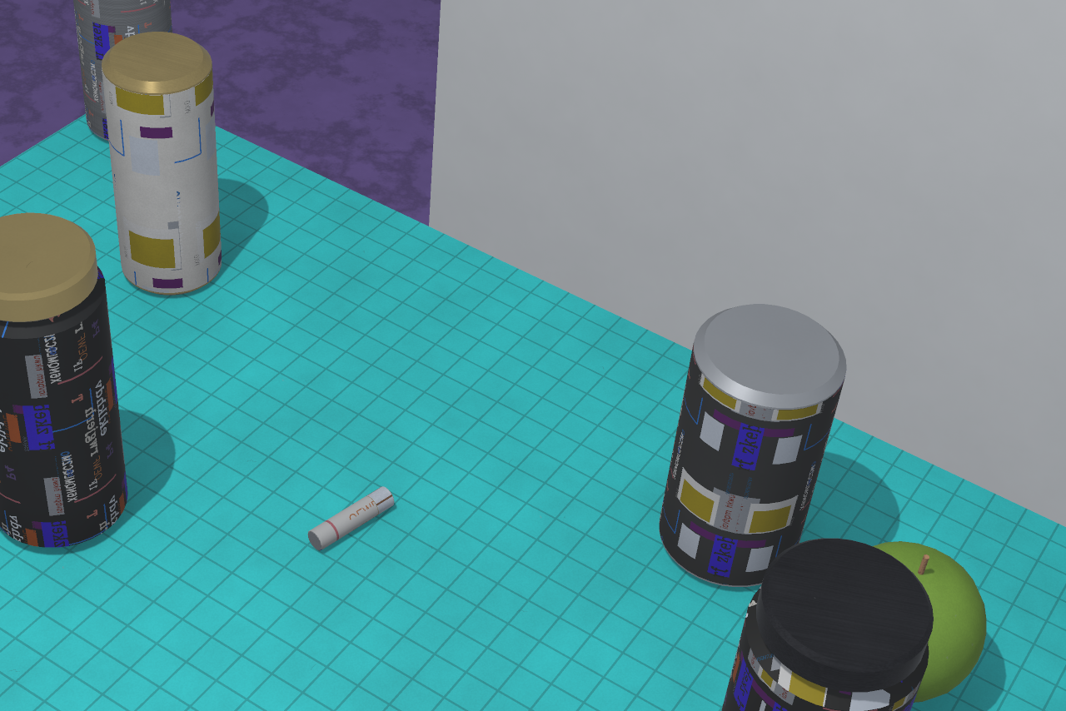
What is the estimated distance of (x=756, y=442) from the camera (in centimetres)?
73.0

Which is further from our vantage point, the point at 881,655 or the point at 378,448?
the point at 378,448

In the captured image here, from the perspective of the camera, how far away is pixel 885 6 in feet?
3.783

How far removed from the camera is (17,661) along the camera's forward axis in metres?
0.734

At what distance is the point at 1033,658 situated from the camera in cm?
78.1

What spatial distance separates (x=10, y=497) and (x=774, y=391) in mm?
335

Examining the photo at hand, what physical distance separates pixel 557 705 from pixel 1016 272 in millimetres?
610

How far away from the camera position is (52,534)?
0.768m

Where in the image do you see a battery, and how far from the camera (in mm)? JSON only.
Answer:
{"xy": [351, 518], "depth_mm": 797}

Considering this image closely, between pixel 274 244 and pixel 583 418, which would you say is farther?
pixel 274 244

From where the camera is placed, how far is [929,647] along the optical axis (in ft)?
2.345

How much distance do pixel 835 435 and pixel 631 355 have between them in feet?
0.377

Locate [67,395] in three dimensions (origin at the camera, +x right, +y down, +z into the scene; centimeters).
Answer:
(-19.4, 1.6, 71.8)

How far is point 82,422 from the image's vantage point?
73.3 centimetres

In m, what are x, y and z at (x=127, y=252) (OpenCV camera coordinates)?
(-0.212, -0.054, 0.903)

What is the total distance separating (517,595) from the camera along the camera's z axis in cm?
78.3

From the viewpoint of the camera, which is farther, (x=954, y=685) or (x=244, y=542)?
(x=244, y=542)

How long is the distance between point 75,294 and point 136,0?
1.009ft
